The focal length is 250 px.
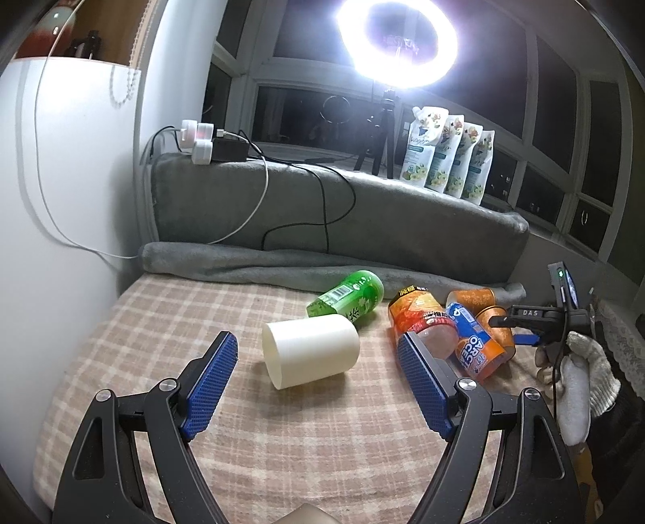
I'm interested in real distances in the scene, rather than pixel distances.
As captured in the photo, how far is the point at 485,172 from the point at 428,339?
53.4cm

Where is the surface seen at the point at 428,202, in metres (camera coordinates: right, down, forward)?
(0.201, -0.119, 0.410)

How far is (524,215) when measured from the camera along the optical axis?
1172mm

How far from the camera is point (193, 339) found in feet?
0.946

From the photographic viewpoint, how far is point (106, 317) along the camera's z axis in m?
0.270

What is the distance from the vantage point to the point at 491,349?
0.259 metres

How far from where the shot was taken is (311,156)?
105.5 cm

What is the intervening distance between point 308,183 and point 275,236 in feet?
0.360

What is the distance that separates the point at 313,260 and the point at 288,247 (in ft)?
0.173

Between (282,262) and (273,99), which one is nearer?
(282,262)

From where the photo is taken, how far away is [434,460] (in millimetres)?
181

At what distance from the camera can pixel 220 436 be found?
0.608ft

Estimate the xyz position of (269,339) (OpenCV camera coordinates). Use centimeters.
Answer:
(-5.0, 7.3, 24.6)

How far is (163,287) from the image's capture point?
362 millimetres

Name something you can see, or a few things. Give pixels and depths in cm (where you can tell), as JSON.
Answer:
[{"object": "rolled grey blanket", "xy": [250, 261], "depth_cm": 41.2}, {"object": "checked cloth", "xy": [161, 323], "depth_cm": 29.7}, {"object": "green cup", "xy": [348, 296], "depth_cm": 33.8}, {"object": "cream cup", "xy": [310, 349], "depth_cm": 23.5}, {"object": "white wall", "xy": [60, 201]}]

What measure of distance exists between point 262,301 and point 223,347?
0.286m

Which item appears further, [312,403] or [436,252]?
[436,252]

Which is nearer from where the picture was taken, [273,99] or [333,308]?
[333,308]
